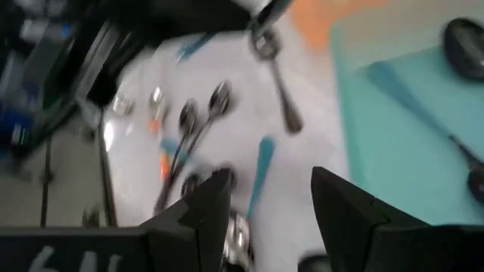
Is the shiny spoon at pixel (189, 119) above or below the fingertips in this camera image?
Above.

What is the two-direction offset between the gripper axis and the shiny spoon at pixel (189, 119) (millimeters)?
Left by 94 millimeters, then down by 48 millimeters.

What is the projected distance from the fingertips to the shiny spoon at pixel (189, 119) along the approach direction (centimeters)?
25.8 centimeters.

